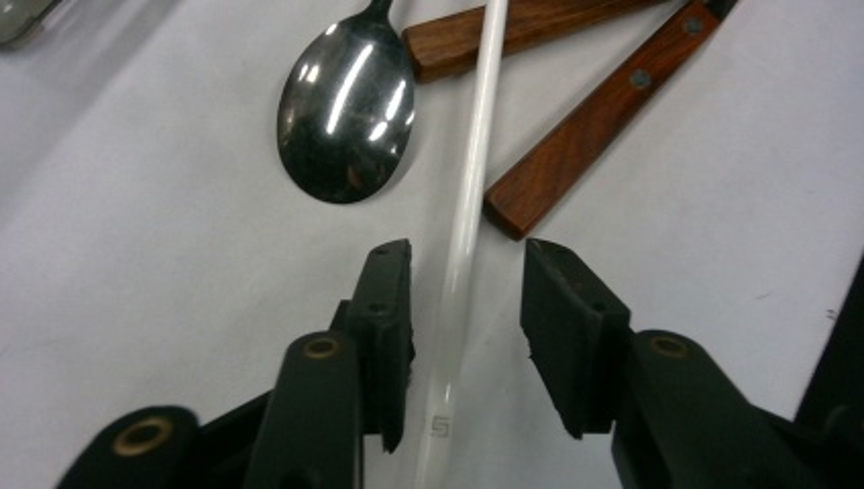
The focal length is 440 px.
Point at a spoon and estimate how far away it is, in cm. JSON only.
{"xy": [347, 104], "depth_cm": 12.0}
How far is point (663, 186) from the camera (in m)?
0.14
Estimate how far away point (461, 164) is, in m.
0.13
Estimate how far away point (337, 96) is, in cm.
12.0
